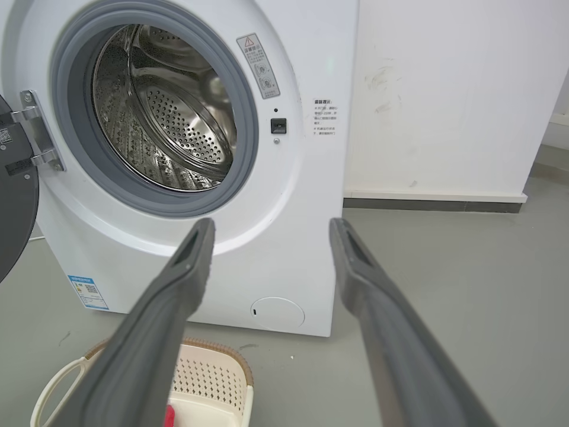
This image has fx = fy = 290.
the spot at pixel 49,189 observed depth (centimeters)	52
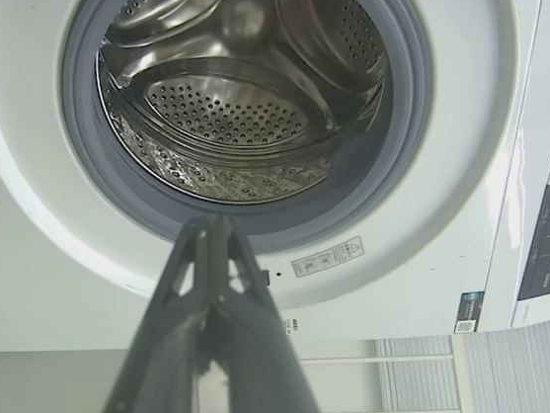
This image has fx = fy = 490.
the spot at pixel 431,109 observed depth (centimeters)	46
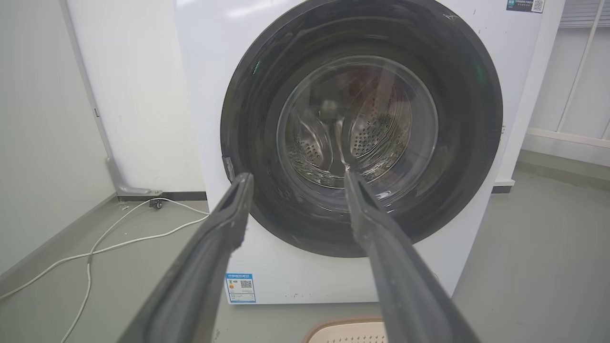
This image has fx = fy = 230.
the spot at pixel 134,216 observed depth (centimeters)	108
